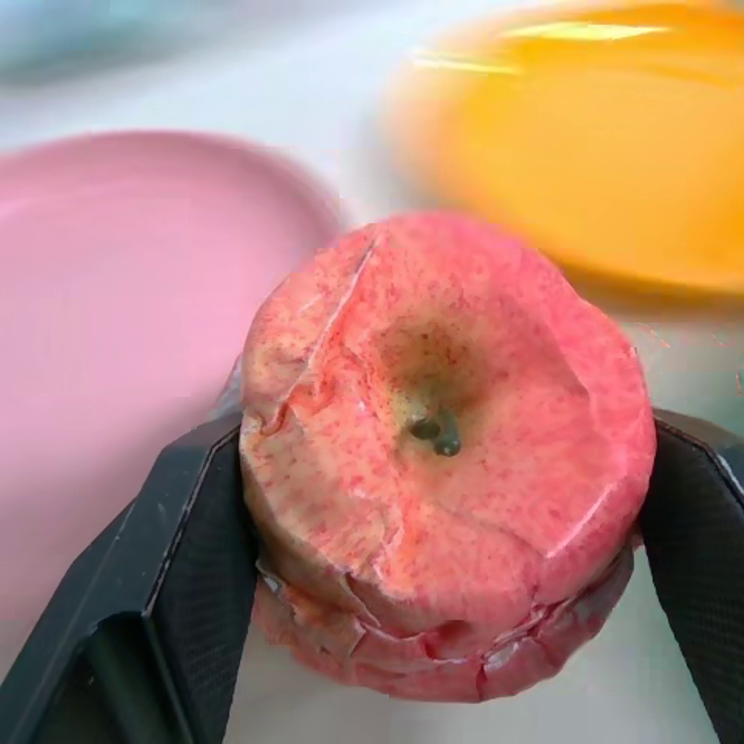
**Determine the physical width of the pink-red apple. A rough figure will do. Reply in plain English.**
Looks like 52 mm.

